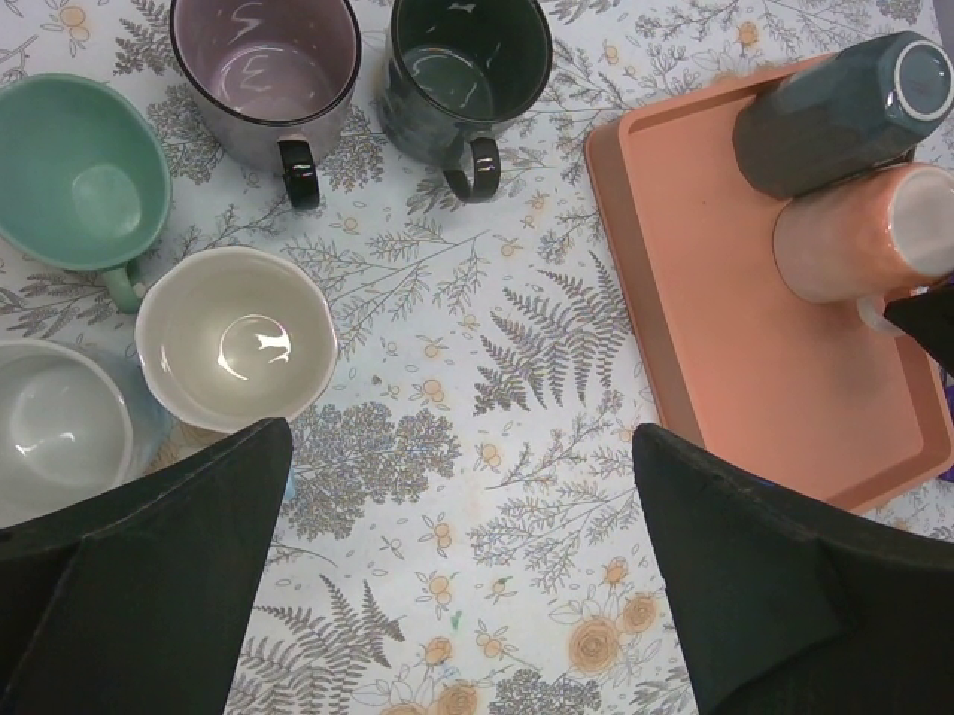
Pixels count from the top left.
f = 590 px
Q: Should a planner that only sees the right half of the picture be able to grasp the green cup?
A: no
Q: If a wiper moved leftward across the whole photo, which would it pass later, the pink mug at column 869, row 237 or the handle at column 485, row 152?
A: the handle
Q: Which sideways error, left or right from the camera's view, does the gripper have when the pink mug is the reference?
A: left
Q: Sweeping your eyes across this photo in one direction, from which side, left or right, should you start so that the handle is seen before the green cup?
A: right
